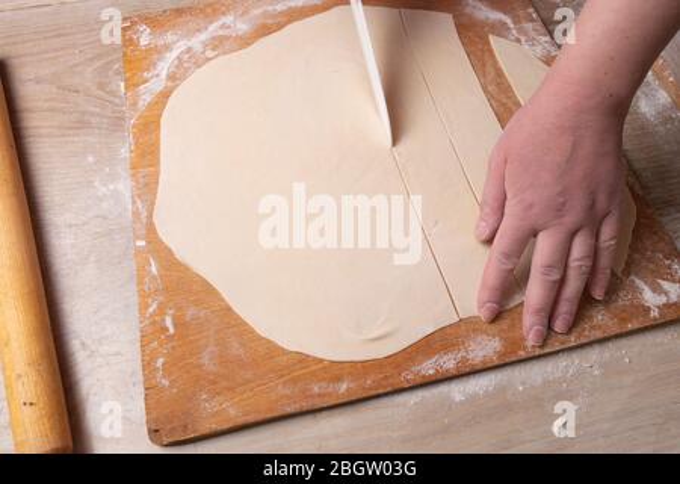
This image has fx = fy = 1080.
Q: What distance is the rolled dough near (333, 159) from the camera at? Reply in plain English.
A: 77.8 centimetres, roughly.
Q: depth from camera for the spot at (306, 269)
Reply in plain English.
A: It's roughly 74.2 centimetres from the lens.
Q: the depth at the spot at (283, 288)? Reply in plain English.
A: About 73.6 centimetres from the camera.
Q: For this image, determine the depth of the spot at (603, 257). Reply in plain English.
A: 73.3 centimetres.
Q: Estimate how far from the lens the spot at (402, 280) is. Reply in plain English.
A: Looks like 74.2 centimetres.
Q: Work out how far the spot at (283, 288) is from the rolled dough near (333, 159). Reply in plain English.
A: roughly 10.5 centimetres
